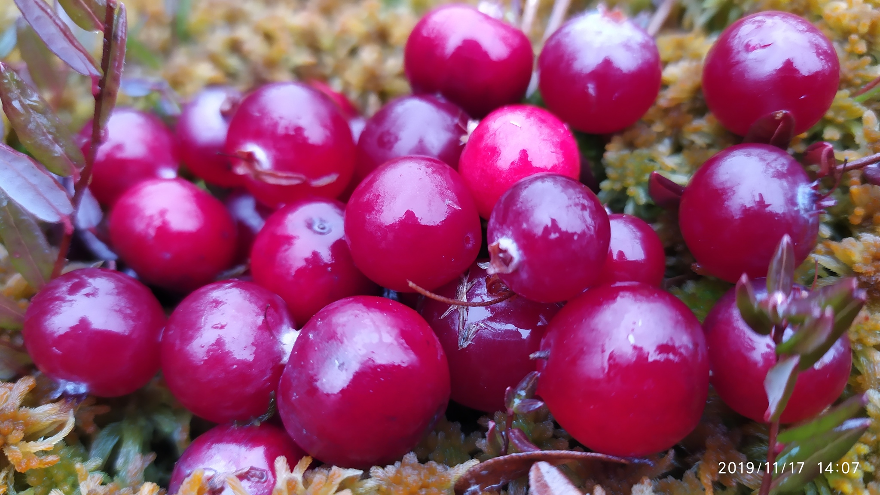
What does the cranberry at (362,382) measure across, in millimetres? -> 14 millimeters
